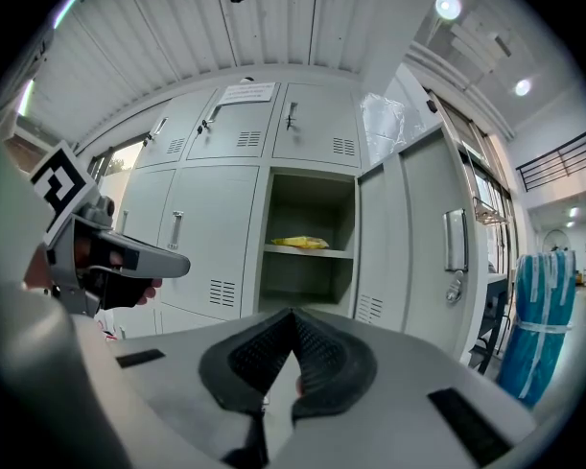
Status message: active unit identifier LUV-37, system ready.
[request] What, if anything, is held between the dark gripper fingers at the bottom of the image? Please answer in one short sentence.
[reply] The gripper does not appear to be holding any object.
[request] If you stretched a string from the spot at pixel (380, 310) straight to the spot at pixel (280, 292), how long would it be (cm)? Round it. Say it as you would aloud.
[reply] fifty-one centimetres
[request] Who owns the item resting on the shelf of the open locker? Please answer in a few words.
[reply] Cannot be determined from the photo.
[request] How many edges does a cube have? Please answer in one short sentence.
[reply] A cube has twelve edges.
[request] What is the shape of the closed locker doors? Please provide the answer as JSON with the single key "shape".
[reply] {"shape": "rectangular"}
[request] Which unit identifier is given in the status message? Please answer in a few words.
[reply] LUV-37
